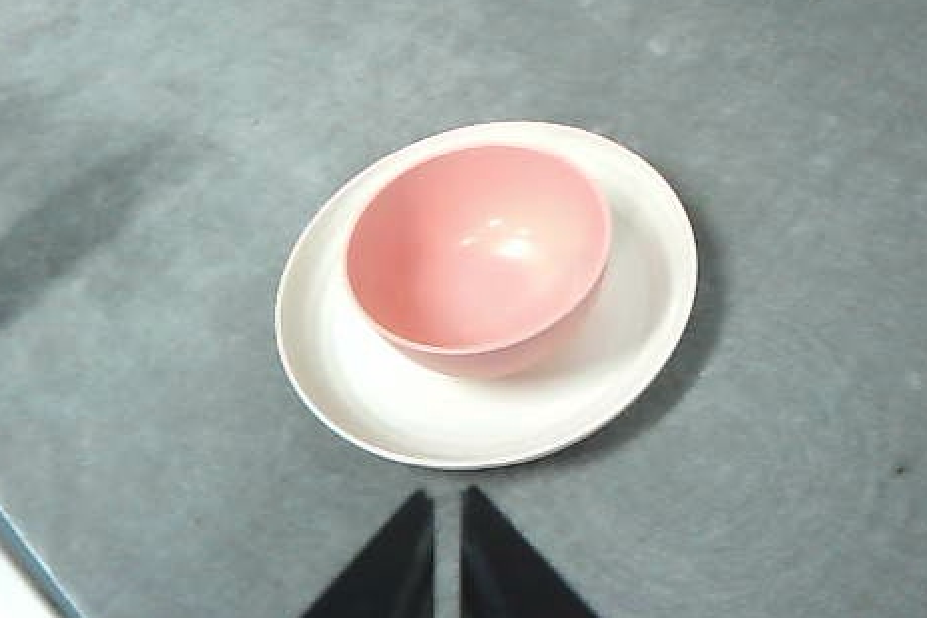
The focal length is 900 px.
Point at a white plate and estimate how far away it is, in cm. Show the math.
Position in the image: (415, 415)
Endpoints: (298, 390), (676, 201)
Apparent size = sqrt((676 - 298)**2 + (390 - 201)**2) = 423 px
True size ~ 20.0 cm
Distance from the camera = focal length * true size / apparent size = 900 * 20.0 / 423 = 42.6 cm
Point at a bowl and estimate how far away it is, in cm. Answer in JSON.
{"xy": [477, 252], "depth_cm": 43.9}
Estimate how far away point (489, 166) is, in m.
0.423
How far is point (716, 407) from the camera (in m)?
0.381
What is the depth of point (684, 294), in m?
0.400
